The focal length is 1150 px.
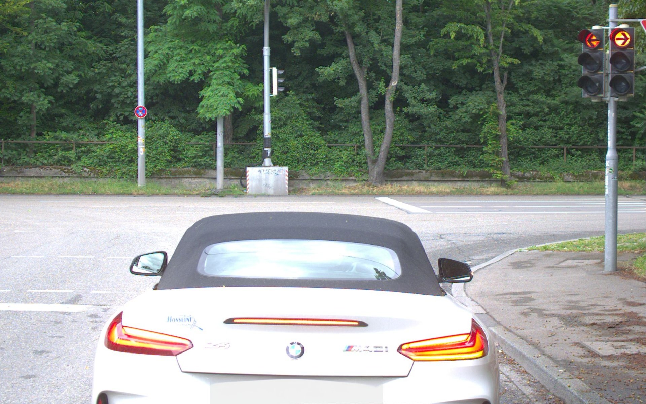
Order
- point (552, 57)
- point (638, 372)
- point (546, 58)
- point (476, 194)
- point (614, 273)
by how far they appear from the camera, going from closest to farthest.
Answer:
1. point (638, 372)
2. point (614, 273)
3. point (476, 194)
4. point (552, 57)
5. point (546, 58)

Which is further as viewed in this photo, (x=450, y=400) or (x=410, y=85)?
(x=410, y=85)

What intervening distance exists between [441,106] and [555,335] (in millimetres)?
31753

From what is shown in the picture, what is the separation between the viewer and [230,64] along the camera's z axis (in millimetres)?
40251

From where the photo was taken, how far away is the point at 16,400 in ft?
25.1

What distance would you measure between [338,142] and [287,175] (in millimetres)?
4132

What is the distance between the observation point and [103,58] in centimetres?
4407

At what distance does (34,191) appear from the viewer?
3884cm

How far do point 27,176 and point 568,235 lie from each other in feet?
77.4

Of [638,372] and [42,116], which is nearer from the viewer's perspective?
[638,372]

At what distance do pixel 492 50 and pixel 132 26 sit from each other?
19.6 metres

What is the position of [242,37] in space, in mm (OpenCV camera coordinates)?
(-2808, -5748, 41492)

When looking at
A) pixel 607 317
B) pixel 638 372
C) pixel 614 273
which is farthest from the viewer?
pixel 614 273

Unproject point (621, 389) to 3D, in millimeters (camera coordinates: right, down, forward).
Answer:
(2055, 1295, 7870)

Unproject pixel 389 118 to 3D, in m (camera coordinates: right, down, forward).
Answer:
(2.47, -2.88, 41.72)

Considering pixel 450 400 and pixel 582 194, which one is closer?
pixel 450 400

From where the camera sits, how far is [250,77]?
132ft

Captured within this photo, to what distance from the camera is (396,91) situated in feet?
130

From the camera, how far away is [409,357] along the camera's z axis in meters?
4.71

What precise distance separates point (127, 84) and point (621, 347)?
34.2m

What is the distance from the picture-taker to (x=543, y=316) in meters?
11.7

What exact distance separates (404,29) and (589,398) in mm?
33738

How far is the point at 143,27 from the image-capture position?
144 feet
